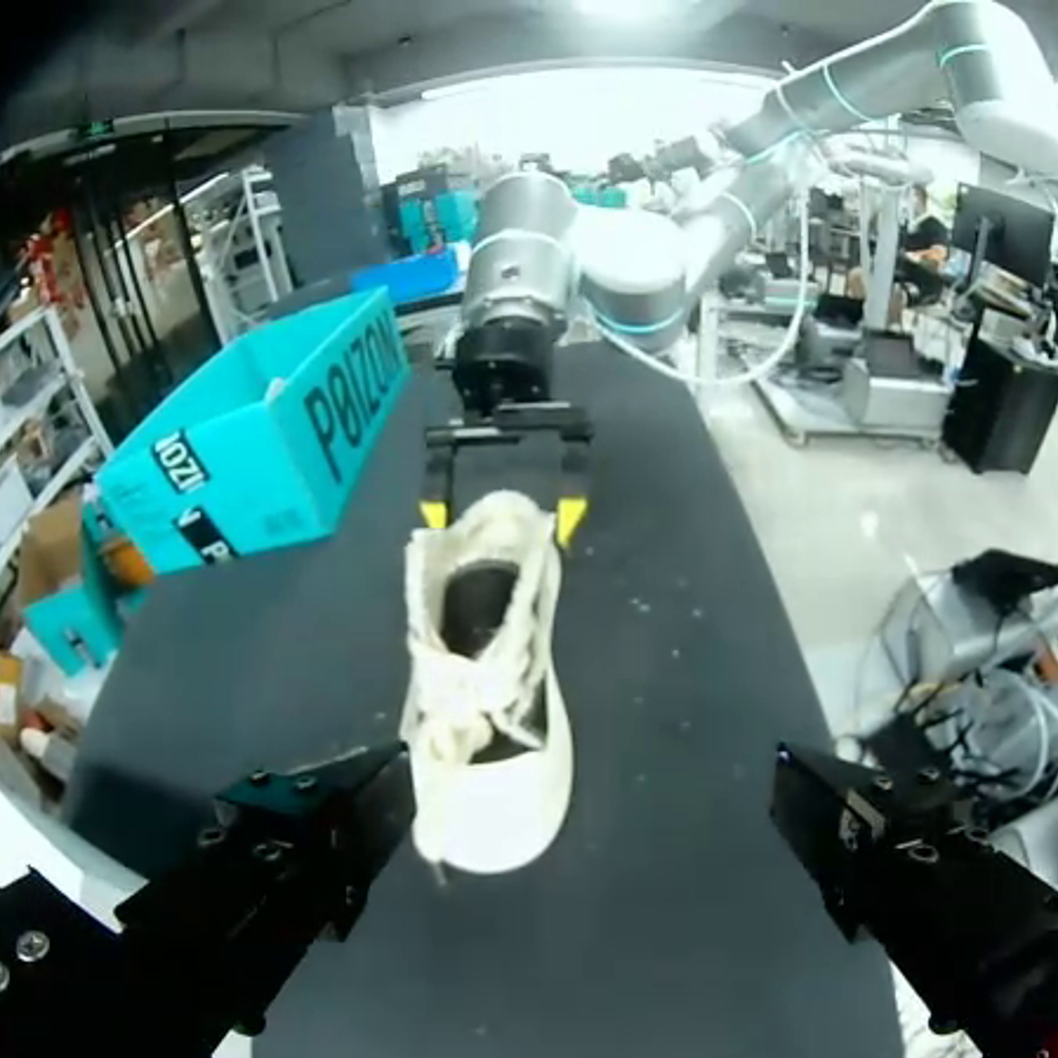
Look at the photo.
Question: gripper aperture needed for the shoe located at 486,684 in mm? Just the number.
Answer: 77

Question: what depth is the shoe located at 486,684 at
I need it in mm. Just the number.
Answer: 233

